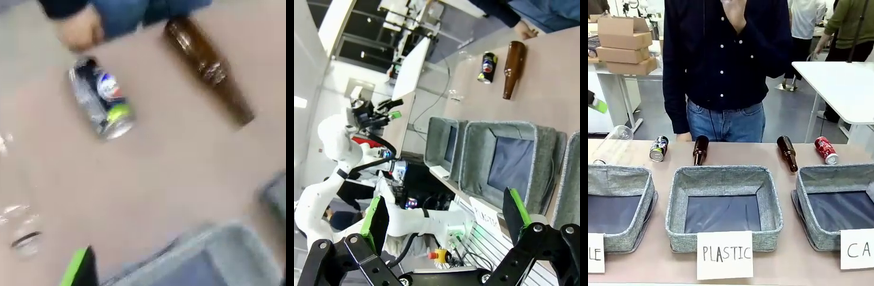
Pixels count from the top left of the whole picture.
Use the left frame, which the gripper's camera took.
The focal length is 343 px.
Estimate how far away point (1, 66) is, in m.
1.32
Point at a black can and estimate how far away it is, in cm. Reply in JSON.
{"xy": [102, 99], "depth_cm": 43.5}
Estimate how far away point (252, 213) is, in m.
0.46
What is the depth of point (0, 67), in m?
1.31
